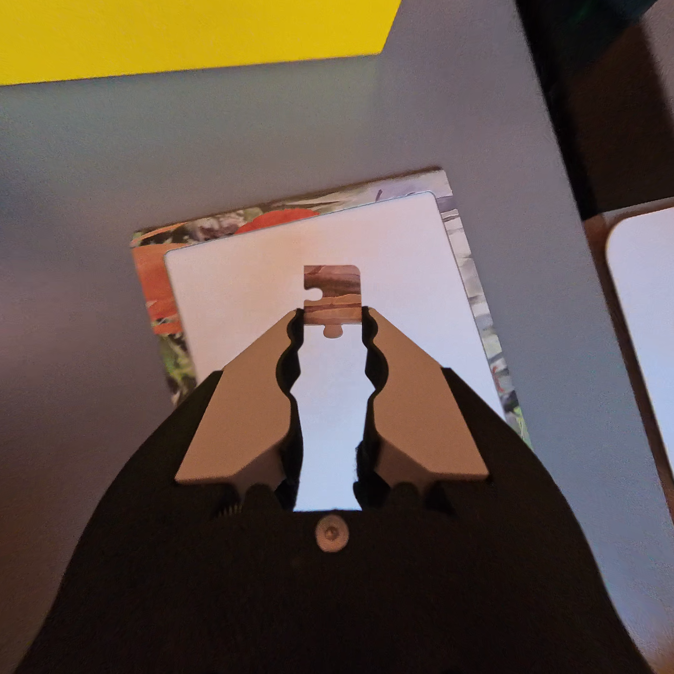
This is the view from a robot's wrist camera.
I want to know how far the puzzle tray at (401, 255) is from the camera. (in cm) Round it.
20 cm
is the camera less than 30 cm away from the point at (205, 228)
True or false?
true
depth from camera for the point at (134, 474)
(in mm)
64 mm
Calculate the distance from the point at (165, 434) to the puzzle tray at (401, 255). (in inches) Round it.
7 in
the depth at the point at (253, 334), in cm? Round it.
18 cm
